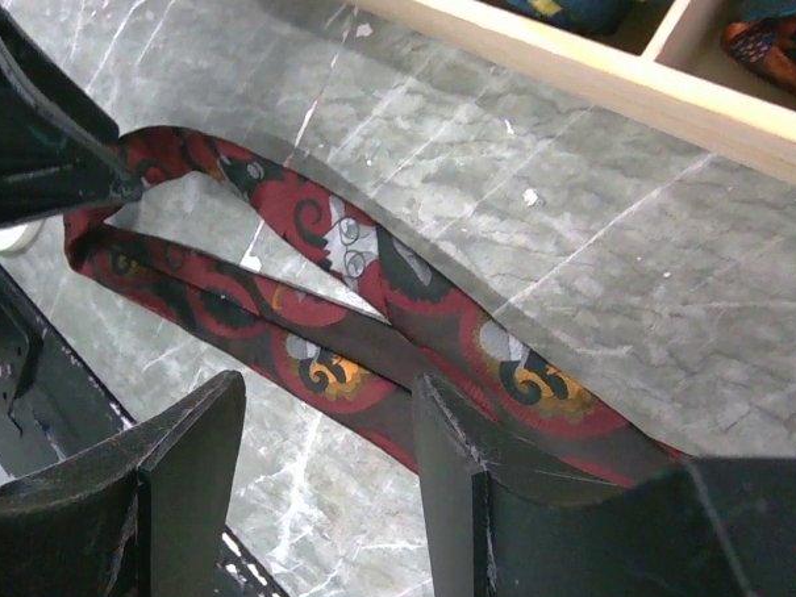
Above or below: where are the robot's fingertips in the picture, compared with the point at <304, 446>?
In the picture, the robot's fingertips are above the point at <304, 446>.
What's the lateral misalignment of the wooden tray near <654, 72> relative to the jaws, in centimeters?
The side-to-side move that centers the gripper on the wooden tray near <654, 72> is 8.6 centimeters to the right.
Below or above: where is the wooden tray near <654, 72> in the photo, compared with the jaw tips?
The wooden tray near <654, 72> appears above the jaw tips in the photo.
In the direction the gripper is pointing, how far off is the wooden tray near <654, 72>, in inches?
The approach-axis offset between the TCP and the wooden tray near <654, 72> is 2.5 inches.
